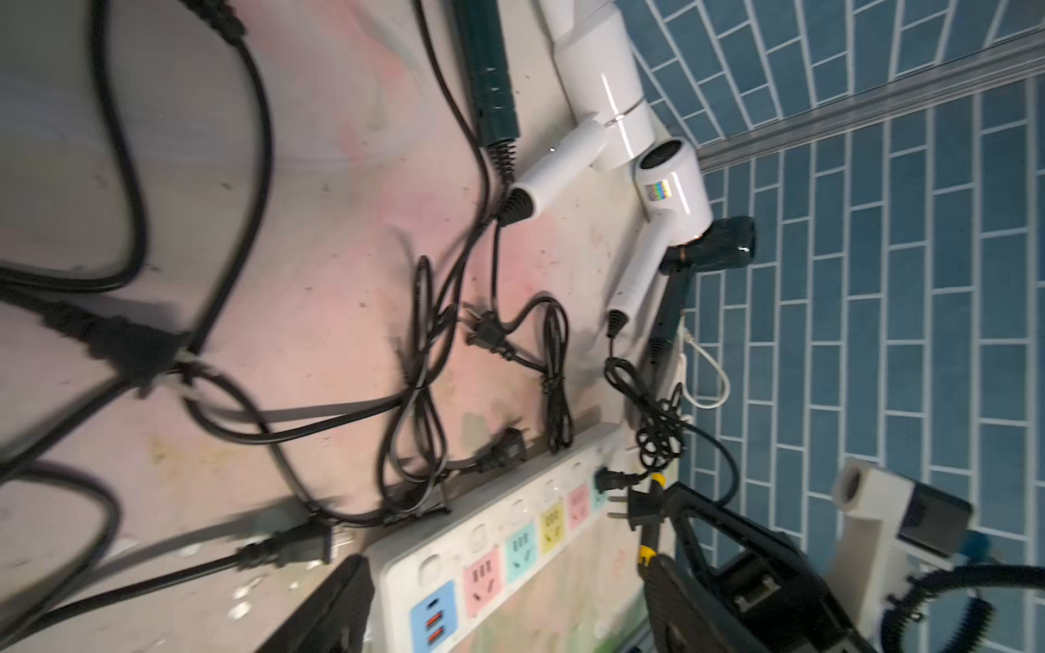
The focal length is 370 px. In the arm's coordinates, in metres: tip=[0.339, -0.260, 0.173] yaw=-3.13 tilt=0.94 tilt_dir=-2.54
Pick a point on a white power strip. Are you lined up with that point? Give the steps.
White power strip: pixel (448, 567)
Spot straight below the gripper: (297, 451)
Error right in the picture ≈ 0.078 m
Error up in the picture ≈ -0.081 m
Picture right, in the arm's axes = (cos(yaw), sin(yaw)) = (cos(-3.13), sin(-3.13)) = (-1.000, -0.012)
Picture up, in the arm's axes = (-sin(yaw), cos(yaw)) = (0.012, -1.000)
Move = error right × picture right + error up × picture up = 0.078 × (-1.000, -0.012) + (-0.081) × (0.012, -1.000) = (-0.079, 0.080) m
Target = tip + move = (0.339, -0.260) + (-0.079, 0.080) = (0.260, -0.180) m
Length of the move = √((-0.079)² + 0.080²) = 0.112 m
Lined up (within 0.02 m)? 0.112 ≥ 0.02, so no
